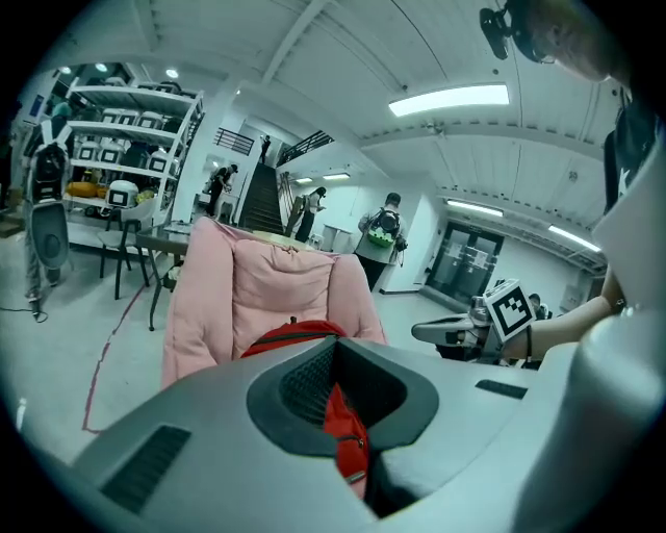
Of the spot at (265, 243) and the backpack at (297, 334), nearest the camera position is the backpack at (297, 334).
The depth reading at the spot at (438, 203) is 3.67 m.
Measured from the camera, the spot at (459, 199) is 2.97 m away.
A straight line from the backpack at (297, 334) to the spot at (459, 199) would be 4.33 m long.
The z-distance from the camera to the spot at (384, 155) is 2.99 m.
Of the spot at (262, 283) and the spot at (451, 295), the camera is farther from the spot at (451, 295).
